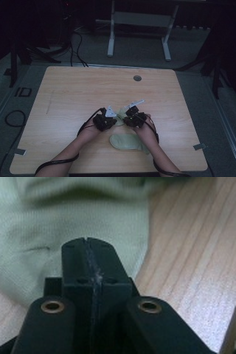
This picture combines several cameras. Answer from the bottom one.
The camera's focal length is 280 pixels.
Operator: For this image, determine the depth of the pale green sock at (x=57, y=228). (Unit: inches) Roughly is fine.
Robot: The depth is 4 inches.
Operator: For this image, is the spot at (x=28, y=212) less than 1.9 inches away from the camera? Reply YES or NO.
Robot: NO
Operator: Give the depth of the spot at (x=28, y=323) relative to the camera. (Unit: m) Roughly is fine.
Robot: 0.06 meters from the camera.
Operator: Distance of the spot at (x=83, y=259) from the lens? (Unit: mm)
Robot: It's roughly 82 millimeters from the lens.
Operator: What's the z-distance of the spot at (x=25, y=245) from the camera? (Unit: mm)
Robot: Its depth is about 98 millimeters.
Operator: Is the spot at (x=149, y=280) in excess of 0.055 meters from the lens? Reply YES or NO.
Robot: YES
